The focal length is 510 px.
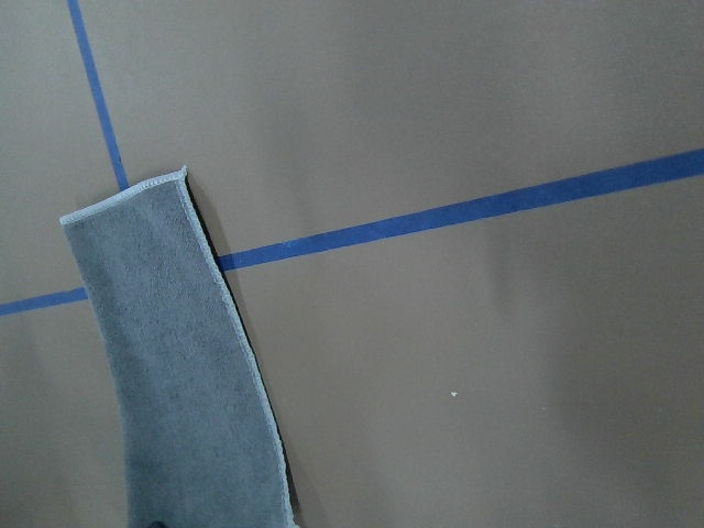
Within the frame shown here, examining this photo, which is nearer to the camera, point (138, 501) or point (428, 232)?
point (428, 232)

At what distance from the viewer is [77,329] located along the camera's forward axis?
41.1 centimetres

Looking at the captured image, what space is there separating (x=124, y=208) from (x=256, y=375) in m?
0.152

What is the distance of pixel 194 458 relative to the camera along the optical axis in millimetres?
373

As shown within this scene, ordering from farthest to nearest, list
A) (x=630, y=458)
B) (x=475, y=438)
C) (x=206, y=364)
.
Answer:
(x=206, y=364), (x=475, y=438), (x=630, y=458)

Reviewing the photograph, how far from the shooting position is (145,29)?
1.054 feet

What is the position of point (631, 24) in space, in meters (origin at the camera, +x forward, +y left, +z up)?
(0.206, -0.114, 0.097)

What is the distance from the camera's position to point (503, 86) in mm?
233

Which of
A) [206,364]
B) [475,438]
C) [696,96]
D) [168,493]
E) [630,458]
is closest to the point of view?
[696,96]

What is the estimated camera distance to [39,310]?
1.414 ft

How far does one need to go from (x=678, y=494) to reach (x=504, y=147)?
0.179 m

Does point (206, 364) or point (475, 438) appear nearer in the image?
point (475, 438)

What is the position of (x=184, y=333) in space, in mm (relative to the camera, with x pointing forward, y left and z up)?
(351, 116, -50)

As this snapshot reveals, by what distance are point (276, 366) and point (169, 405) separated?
4.15 inches

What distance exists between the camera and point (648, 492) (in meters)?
0.237

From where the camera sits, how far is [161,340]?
14.33 inches

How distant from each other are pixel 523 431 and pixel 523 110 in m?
0.159

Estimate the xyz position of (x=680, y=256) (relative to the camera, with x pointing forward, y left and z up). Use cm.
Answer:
(21.4, -13.8, 0.2)

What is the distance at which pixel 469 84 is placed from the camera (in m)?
0.239

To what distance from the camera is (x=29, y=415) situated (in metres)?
0.469

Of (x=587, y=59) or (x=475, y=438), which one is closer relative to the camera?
(x=587, y=59)

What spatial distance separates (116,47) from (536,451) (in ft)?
1.162

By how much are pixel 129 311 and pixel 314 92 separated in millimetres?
214
